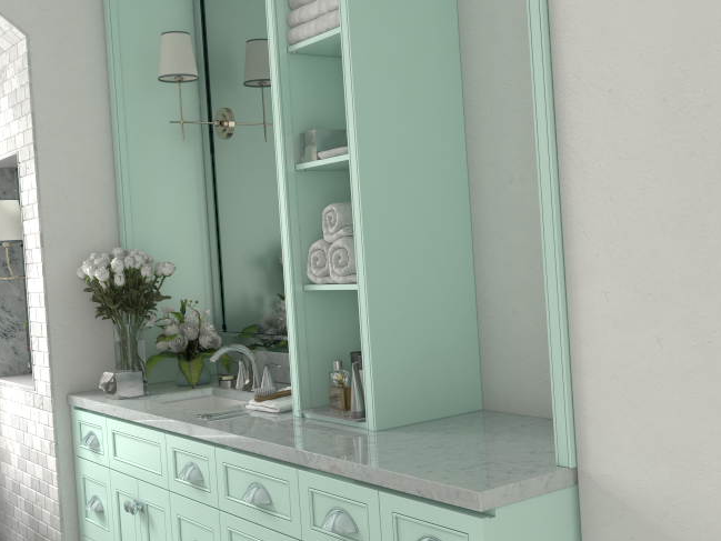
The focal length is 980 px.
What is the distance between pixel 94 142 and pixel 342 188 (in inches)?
63.9

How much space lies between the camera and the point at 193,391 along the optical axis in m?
4.37

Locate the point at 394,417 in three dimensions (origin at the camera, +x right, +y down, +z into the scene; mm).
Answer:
(108, 457, 3071)

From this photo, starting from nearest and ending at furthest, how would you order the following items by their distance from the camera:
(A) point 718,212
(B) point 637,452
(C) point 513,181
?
(A) point 718,212, (B) point 637,452, (C) point 513,181

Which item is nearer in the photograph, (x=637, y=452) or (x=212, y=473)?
(x=637, y=452)

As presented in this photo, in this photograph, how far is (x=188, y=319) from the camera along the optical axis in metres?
4.52

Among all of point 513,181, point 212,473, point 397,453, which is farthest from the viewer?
point 212,473

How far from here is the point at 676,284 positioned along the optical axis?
6.85ft

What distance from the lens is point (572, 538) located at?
2369mm

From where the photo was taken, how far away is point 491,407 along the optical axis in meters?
3.24

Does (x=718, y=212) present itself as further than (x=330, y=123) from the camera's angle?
No

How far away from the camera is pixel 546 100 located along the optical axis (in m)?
2.34

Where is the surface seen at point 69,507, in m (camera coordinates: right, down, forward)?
(-1.30, 1.06, 4.51)

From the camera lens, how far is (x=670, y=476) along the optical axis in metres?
2.13

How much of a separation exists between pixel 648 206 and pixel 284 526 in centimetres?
149

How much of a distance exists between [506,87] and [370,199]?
562mm

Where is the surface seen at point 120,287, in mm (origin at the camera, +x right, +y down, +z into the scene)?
(-1033, 71, 4327)

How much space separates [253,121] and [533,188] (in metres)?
1.79

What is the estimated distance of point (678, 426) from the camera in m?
2.11

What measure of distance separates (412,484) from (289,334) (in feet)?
3.71

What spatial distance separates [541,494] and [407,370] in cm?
87

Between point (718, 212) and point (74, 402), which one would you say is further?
point (74, 402)

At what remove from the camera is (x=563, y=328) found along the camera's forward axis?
7.71 feet
